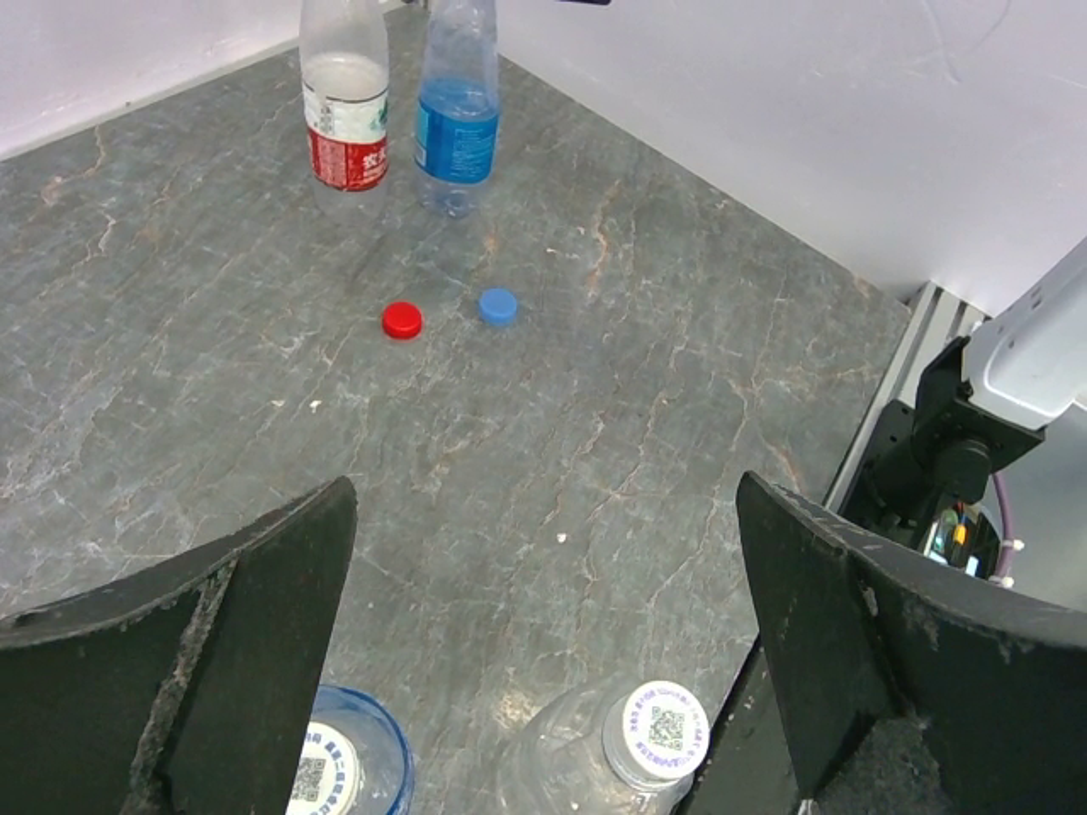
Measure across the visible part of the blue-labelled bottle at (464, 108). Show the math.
Physical span ≈ 6.5 cm
Edge pixels: (418, 108), (498, 108)
Apparent span = 498 - 418 = 80 px
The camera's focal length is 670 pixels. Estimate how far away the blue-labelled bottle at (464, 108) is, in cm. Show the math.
Depth = focal length * physical span / apparent span = 670 * 6.5 / 80 = 54.4 cm
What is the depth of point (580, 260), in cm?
63.2
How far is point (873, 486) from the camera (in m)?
0.54
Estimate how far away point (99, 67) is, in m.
0.60
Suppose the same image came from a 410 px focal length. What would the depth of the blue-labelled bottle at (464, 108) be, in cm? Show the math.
Depth = focal length * physical span / apparent span = 410 * 6.5 / 80 = 33.3 cm
